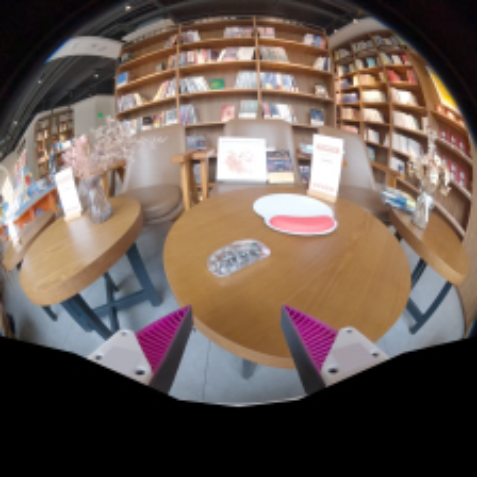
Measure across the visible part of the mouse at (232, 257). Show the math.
Actual size ≈ 11.1 cm
Edges: (208, 269), (262, 243)
Size in pixels = √((262 - 208)² + (269 - 243)²) = 60 px
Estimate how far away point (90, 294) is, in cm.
82.8
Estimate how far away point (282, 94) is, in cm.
161.5
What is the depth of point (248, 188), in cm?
67.2
